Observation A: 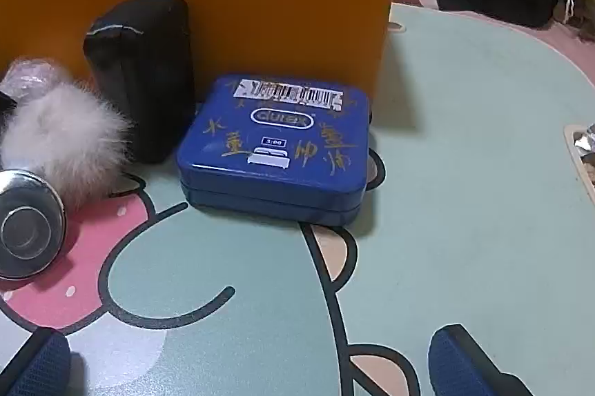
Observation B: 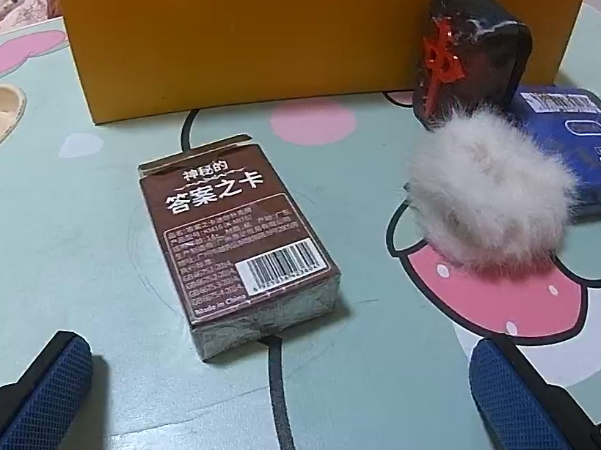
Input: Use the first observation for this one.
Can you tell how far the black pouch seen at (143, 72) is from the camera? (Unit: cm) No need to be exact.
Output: 14 centimeters.
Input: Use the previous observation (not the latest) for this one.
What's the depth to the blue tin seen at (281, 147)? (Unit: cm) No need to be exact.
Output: 14 centimeters.
